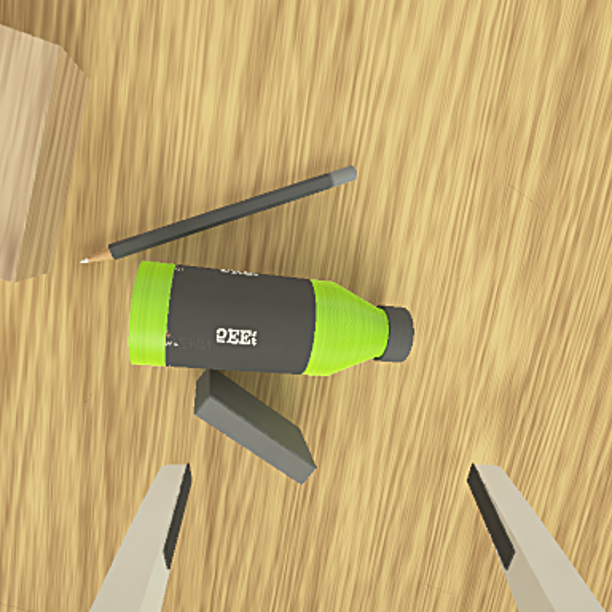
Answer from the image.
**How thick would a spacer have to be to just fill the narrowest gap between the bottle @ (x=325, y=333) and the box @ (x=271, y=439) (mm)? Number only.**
7

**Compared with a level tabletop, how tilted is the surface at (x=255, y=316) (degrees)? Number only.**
19

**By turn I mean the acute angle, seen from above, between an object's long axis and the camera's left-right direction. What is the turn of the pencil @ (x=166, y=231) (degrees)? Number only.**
18

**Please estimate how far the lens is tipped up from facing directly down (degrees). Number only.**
17

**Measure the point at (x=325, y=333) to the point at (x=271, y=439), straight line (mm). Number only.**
59

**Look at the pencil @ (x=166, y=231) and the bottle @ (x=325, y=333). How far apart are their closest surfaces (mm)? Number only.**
10

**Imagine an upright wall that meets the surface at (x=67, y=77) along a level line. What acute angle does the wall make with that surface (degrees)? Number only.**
0

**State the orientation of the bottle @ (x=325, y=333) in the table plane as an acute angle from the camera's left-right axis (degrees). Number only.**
8

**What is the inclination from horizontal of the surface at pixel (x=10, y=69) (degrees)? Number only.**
0

